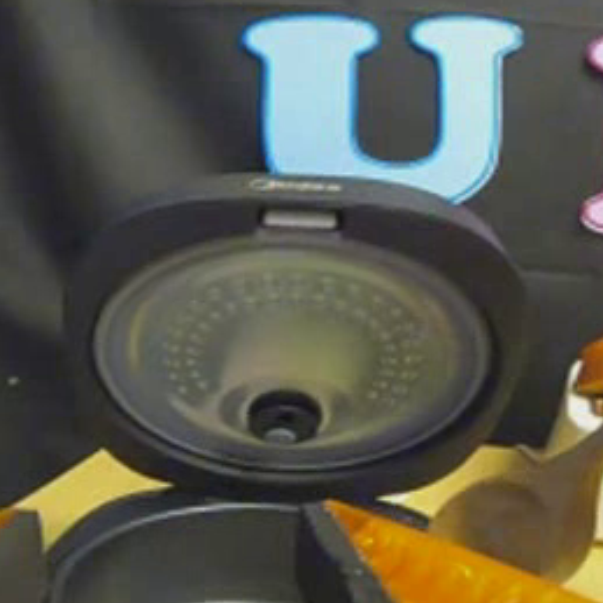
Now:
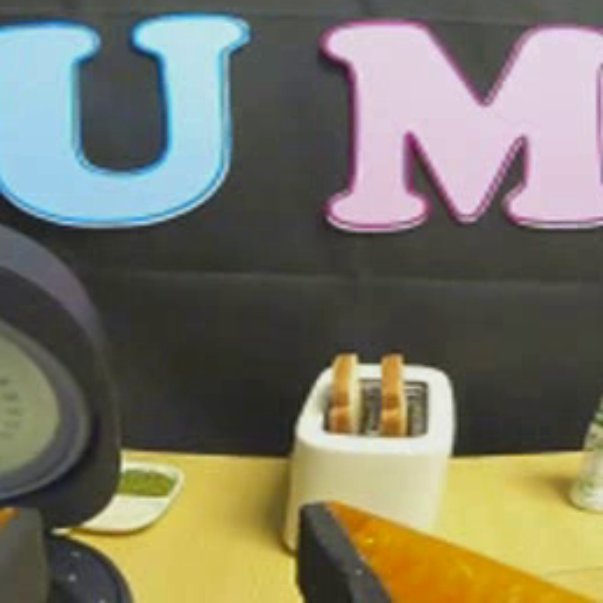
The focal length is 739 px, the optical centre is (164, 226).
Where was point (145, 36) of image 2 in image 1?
[423, 34]
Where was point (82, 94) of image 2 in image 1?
[360, 86]
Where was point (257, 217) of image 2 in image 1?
[518, 215]
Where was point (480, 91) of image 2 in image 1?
out of view
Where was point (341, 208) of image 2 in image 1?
[596, 211]
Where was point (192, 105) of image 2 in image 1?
[465, 104]
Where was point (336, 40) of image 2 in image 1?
[601, 50]
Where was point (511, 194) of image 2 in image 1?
out of view
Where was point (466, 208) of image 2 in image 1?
out of view
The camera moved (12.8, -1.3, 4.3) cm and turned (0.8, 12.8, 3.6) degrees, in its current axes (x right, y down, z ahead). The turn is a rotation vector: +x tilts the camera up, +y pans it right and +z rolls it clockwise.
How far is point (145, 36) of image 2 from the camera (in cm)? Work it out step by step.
In image 1: (423, 34)
Lens distortion: too large to triangulate
Estimated depth ≈ 84.7 cm
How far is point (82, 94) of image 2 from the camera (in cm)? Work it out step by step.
In image 1: (360, 86)
Lens distortion: too large to triangulate
Estimated depth ≈ 86.0 cm
